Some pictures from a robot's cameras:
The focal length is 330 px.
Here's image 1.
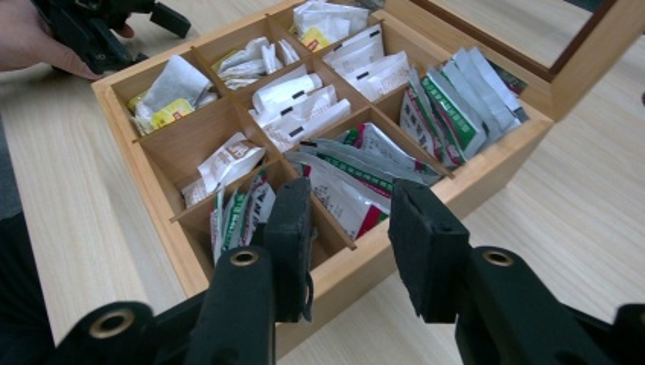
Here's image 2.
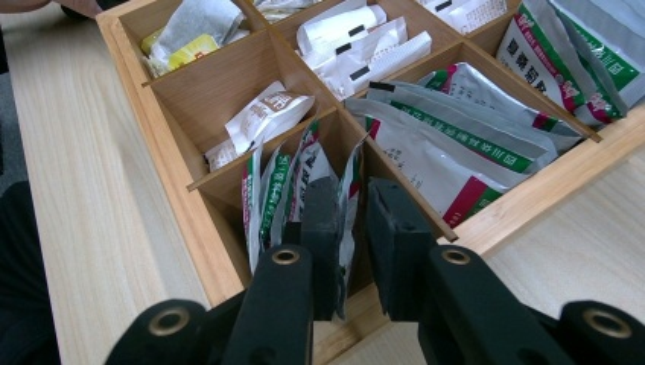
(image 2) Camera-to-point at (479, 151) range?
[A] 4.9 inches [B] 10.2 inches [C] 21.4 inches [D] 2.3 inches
[A] 4.9 inches
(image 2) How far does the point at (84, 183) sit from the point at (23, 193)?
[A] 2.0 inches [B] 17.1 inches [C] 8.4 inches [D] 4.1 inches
[D] 4.1 inches
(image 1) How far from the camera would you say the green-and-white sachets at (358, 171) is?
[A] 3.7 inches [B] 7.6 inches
[B] 7.6 inches
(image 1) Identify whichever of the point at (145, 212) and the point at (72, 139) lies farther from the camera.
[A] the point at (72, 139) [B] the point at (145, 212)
[A] the point at (72, 139)
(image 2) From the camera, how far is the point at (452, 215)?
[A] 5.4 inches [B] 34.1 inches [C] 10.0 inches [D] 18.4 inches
[A] 5.4 inches
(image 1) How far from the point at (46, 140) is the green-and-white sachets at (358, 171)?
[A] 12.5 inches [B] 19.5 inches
[A] 12.5 inches
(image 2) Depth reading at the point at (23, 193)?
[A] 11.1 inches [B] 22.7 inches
[A] 11.1 inches
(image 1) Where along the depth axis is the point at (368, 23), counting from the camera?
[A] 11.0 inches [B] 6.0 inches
[A] 11.0 inches
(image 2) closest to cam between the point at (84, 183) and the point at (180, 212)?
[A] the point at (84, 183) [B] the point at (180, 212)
[B] the point at (180, 212)
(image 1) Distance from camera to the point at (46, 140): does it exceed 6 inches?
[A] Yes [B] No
[A] Yes
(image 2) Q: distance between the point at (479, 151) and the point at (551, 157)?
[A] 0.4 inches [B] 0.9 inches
[B] 0.9 inches
